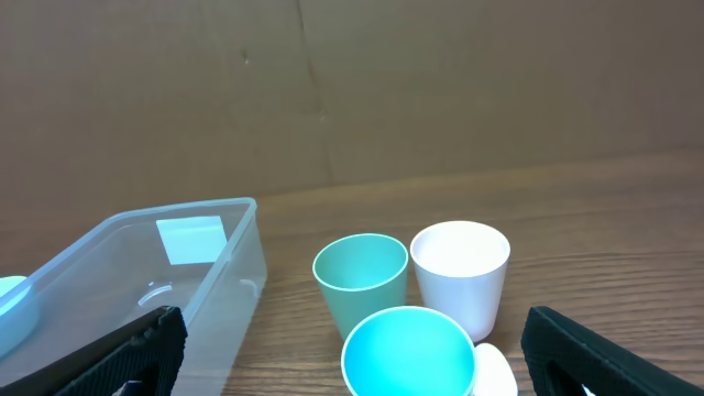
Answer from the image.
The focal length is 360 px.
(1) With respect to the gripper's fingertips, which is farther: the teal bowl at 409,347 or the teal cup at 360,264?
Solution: The teal cup
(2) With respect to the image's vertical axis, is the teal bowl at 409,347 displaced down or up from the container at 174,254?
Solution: Down
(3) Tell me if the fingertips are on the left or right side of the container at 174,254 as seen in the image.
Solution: Right
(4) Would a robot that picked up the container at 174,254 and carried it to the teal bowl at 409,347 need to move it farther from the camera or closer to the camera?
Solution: Closer
